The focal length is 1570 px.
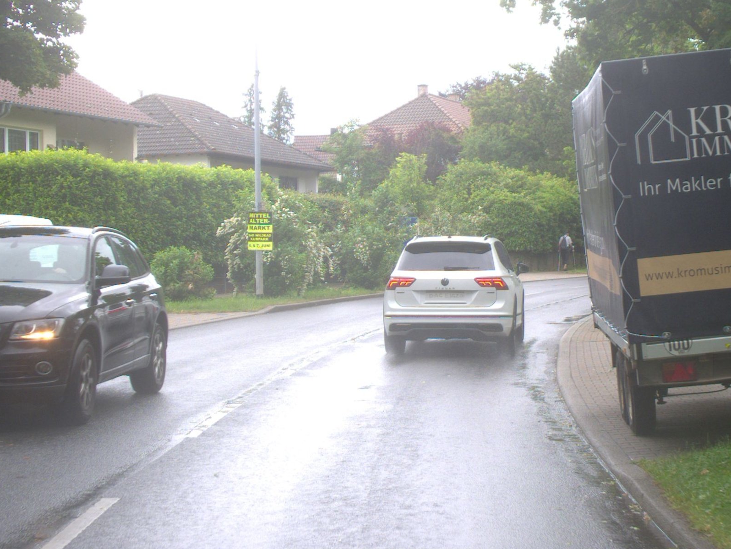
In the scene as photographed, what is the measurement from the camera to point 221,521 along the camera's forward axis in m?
8.67

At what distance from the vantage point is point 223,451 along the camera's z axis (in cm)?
1160

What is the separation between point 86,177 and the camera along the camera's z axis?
35.7m

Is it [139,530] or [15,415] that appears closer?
[139,530]

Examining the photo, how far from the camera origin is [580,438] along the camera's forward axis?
12.9 meters

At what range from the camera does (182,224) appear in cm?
3920

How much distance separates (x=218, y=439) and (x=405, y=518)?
11.7 feet

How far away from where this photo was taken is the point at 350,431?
42.2ft

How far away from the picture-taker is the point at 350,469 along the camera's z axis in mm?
10828

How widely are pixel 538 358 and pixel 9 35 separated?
28.4 ft

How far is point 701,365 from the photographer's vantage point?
1089 cm

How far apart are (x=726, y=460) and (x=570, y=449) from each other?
209cm

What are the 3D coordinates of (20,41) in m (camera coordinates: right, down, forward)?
(-4.78, -3.21, 21.73)

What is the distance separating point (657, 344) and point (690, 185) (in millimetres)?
1113

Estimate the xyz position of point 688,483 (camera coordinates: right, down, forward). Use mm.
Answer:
(1957, 1256, 9520)

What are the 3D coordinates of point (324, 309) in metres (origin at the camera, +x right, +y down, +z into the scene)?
(-0.89, 0.75, 33.95)

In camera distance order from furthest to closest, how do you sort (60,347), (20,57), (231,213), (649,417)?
1. (231,213)
2. (20,57)
3. (60,347)
4. (649,417)

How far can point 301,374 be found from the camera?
1855 centimetres

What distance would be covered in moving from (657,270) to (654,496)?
1.95 meters

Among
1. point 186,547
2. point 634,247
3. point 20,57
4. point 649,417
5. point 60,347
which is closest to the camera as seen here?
point 186,547

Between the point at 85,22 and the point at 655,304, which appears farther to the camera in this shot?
the point at 85,22

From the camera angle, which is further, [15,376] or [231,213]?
[231,213]

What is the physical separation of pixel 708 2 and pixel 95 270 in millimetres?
19876
